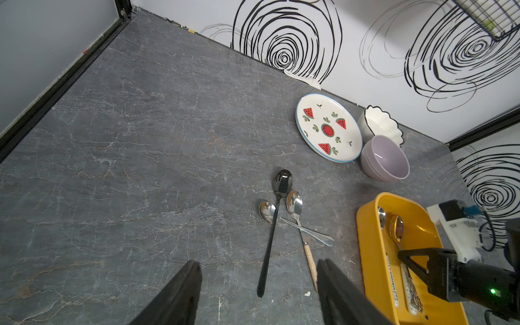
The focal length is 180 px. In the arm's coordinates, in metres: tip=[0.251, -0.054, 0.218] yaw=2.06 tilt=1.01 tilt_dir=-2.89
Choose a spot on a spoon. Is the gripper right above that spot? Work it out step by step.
Spoon: pixel (282, 184)
Where the gripper would land: (208, 269)
Error right in the image ≈ 0.120 m
Error up in the image ≈ 0.136 m
Image right, in the arm's axes = (cos(yaw), sin(yaw)) = (cos(2.06), sin(2.06)) = (-0.470, 0.883)
Image up, in the arm's axes = (-sin(yaw), cos(yaw)) = (-0.883, -0.470)
Move = error right * image right + error up * image up = 0.120 * (-0.470, 0.883) + 0.136 * (-0.883, -0.470) = (-0.176, 0.042) m
New position = tip + move = (0.251, -0.054) + (-0.176, 0.042) = (0.075, -0.012) m
Length of the move = sqrt((-0.176)^2 + 0.042^2) = 0.181 m
Lined up (within 0.02 m)? 0.181 >= 0.02, so no
